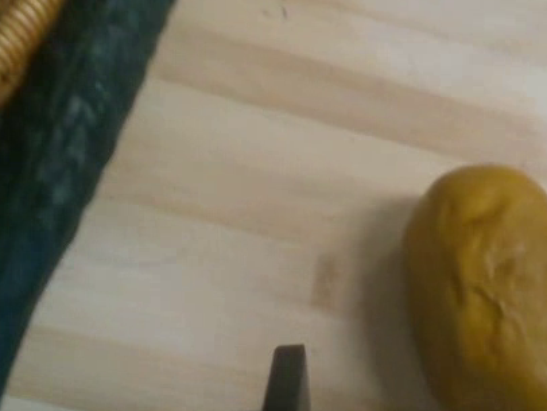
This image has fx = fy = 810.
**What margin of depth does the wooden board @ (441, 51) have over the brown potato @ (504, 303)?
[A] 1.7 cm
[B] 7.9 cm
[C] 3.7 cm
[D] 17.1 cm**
[B]

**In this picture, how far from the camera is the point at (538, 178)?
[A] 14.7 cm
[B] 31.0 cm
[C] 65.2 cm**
[B]

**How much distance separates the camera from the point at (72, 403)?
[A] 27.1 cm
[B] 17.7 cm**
[A]

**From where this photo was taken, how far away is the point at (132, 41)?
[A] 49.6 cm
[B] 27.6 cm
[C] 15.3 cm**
[B]

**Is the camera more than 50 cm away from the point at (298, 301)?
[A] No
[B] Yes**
[A]

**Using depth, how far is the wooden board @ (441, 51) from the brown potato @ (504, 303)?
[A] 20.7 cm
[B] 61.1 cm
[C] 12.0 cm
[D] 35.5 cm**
[C]

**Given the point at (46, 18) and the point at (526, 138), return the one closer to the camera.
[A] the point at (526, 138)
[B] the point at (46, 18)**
[B]

